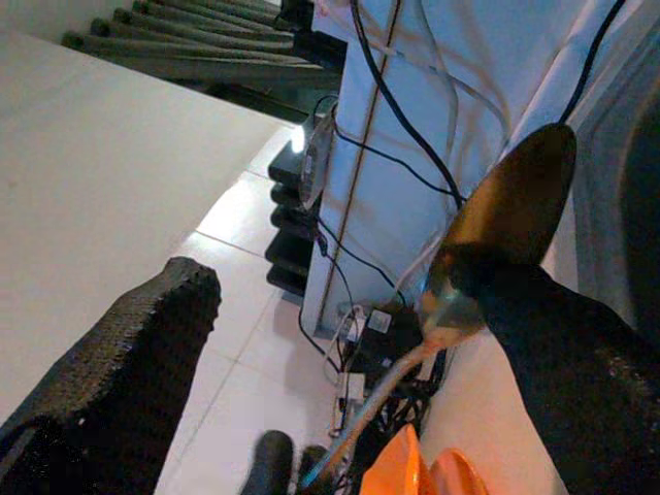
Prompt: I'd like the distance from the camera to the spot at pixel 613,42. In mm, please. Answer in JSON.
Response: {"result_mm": 342}

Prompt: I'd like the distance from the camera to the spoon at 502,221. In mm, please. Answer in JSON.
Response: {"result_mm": 98}

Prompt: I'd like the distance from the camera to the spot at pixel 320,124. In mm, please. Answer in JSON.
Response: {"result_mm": 509}

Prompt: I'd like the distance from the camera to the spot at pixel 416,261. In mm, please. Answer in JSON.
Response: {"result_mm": 634}

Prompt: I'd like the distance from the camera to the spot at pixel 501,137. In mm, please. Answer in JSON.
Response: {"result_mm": 454}

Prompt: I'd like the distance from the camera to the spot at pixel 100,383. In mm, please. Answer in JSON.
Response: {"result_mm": 60}

